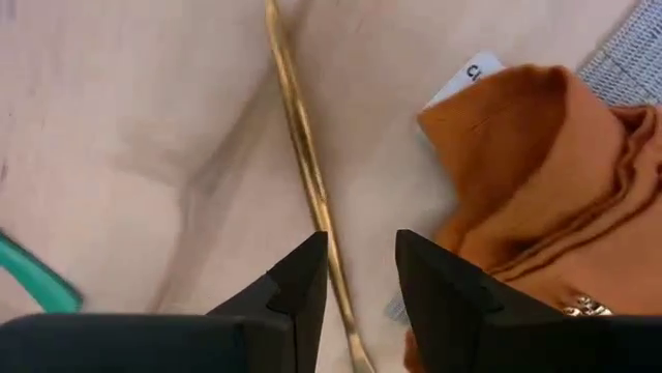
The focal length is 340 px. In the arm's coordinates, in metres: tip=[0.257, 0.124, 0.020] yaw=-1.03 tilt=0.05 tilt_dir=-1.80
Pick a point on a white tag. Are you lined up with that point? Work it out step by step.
White tag: pixel (476, 76)
Spot straight below the gripper: (357, 215)
Gap right in the image ≈ 0.038 m
Gap up in the image ≈ 0.052 m
Image right, in the arm's axes = (cos(yaw), sin(yaw)) = (cos(-1.03), sin(-1.03)) = (0.515, -0.857)
Image up, in the arm's axes = (-sin(yaw), cos(yaw)) = (0.857, 0.515)
Move = gap right * image right + gap up * image up = 0.038 * (0.515, -0.857) + 0.052 * (0.857, 0.515) = (0.064, -0.006) m
Target = tip + move = (0.257, 0.124) + (0.064, -0.006) = (0.321, 0.118) m
Distance to move = sqrt(0.064^2 + (-0.006)^2) = 0.064 m
Lined up (within 0.02 m)? 0.064 >= 0.02, so no
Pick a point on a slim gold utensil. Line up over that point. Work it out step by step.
Slim gold utensil: pixel (305, 165)
Spot straight below the gripper: (357, 215)
Gap right in the image ≈ -0.019 m
Gap up in the image ≈ 0.022 m
Image right, in the arm's axes = (cos(yaw), sin(yaw)) = (cos(-1.03), sin(-1.03)) = (0.515, -0.857)
Image up, in the arm's axes = (-sin(yaw), cos(yaw)) = (0.857, 0.515)
Move = gap right * image right + gap up * image up = -0.019 * (0.515, -0.857) + 0.022 * (0.857, 0.515) = (0.009, 0.028) m
Target = tip + move = (0.257, 0.124) + (0.009, 0.028) = (0.266, 0.152) m
Distance to move = sqrt(0.009^2 + 0.028^2) = 0.029 m
Already lined up (within 0.02 m)? 0.029 >= 0.02, so no
